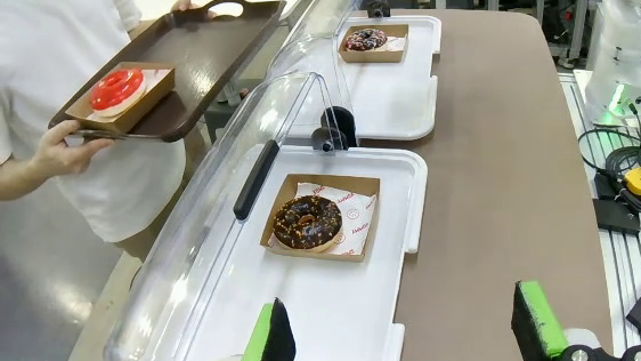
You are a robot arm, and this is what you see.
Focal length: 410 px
The distance between the camera and the chocolate donut at [308, 223] comes out to 547 millimeters.
The true width of the chocolate donut at [308, 223] is 90 millimeters.
The 3D distance between the chocolate donut at [308, 223] and the white display tray at [340, 303] comes to 121 millimeters.
